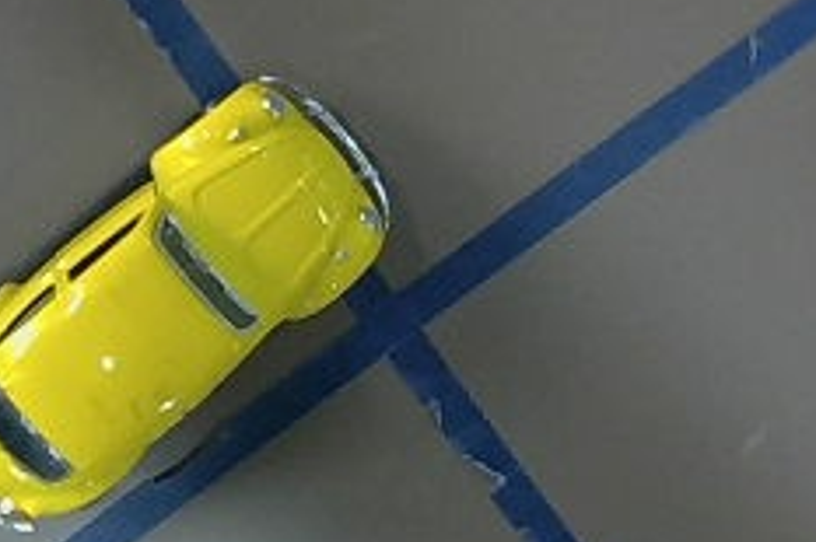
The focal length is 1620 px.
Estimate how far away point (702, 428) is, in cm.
36.3
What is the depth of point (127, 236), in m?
0.31
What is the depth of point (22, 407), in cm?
31.3
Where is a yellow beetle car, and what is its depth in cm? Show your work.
Location: (257, 218)
Opposite edges: (82, 231), (214, 386)
Size in the image = sqrt((214 - 82)^2 + (386 - 231)^2) = 204 px
Physical size ≈ 4.0 cm
Distance = focal length * physical size / size in the image = 1620 * 4.0 / 204 = 31.8 cm
